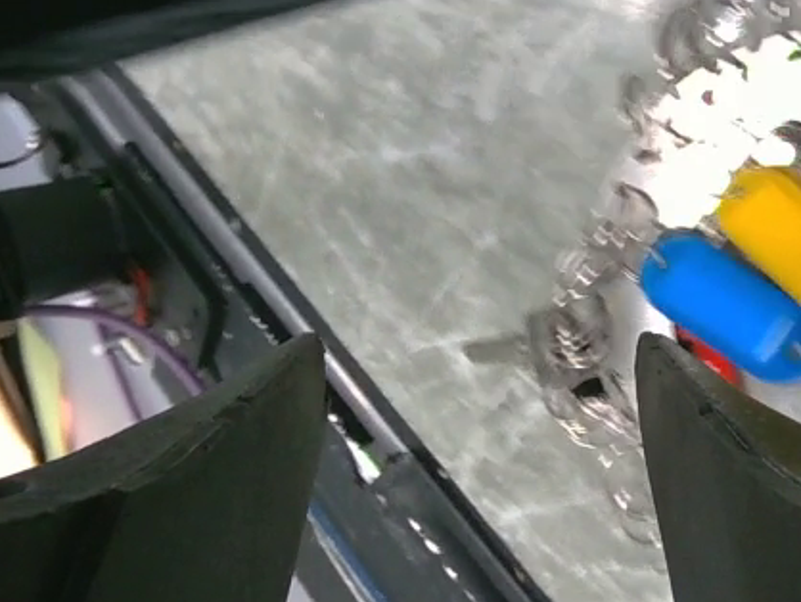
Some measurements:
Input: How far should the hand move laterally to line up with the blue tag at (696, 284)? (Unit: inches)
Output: Should be 2.1 inches to the right.
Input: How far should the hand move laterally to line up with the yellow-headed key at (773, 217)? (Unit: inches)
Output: Should be 2.7 inches to the right.
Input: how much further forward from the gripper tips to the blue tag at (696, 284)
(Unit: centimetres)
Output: Around 3.5 centimetres forward.
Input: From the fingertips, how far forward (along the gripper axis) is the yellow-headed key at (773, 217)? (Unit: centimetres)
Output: Estimated 3.9 centimetres.
